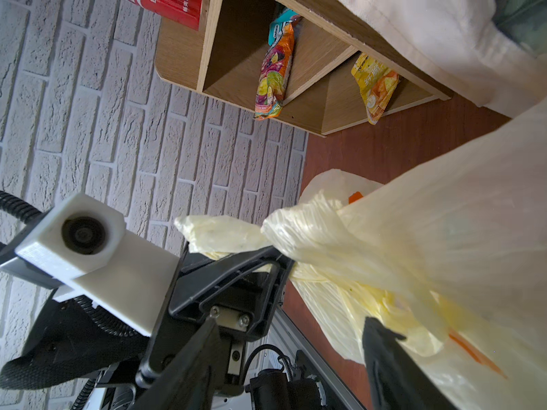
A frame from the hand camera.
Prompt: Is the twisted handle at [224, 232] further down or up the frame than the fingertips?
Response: The twisted handle at [224, 232] is further up in the frame.

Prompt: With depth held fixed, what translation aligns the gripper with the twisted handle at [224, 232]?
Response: 3.0 centimeters left and 2.4 centimeters up to line up with the twisted handle at [224, 232].

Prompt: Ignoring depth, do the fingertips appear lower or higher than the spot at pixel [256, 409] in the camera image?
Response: The fingertips are higher in the camera image.

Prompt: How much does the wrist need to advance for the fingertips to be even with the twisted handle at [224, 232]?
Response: Around 3.1 centimeters forward.

